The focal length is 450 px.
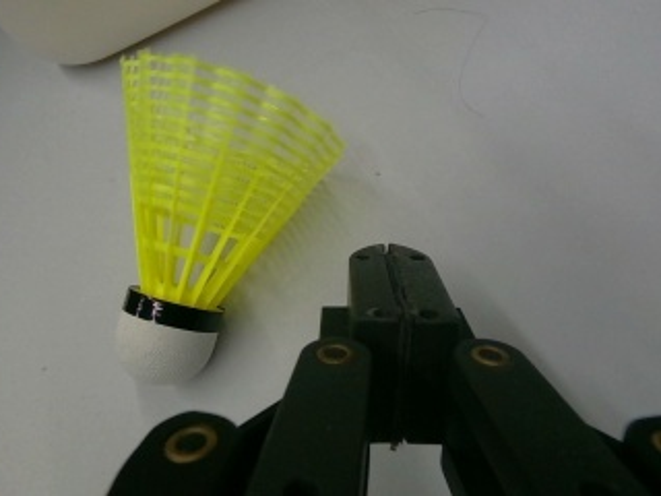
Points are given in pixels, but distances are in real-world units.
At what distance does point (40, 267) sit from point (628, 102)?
0.696 ft

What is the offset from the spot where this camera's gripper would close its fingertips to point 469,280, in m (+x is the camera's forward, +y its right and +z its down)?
(0.016, 0.029, 0.001)

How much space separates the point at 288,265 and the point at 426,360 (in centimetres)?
7.6

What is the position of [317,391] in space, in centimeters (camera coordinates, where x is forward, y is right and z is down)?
(6.2, -0.2, 2.0)

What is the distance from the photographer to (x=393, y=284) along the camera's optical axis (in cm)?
8.7

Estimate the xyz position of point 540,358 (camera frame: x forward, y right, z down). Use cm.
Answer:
(11.5, 5.5, 2.9)

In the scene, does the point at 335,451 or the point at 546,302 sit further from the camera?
the point at 546,302

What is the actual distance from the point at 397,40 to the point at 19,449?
19.2 cm

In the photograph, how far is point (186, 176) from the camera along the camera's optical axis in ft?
0.387

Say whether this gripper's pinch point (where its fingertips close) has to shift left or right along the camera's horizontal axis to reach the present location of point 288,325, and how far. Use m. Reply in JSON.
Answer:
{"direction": "left", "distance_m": 0.024}

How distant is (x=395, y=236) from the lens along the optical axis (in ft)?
0.460

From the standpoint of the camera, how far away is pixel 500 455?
0.172ft

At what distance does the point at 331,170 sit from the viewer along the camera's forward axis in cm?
15.6

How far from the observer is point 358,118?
16.5 cm

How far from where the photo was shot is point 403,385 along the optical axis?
75mm

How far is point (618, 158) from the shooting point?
0.136 meters

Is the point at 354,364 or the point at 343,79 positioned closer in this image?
the point at 354,364

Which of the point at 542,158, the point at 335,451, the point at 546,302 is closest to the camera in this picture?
the point at 335,451

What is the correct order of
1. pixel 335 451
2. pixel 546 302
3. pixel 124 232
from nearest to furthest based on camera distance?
pixel 335 451 → pixel 546 302 → pixel 124 232

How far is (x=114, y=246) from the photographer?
161mm

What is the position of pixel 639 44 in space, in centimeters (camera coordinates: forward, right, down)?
(15.4, 10.8, -7.1)

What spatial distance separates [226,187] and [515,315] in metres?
0.086

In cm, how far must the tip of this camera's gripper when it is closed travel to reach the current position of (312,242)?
3.8

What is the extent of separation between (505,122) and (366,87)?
0.174ft

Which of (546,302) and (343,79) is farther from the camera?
(343,79)

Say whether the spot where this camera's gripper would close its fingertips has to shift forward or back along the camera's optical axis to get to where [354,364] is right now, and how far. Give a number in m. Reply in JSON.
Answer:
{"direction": "back", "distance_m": 0.044}

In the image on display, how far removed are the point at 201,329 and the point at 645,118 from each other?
0.151 m
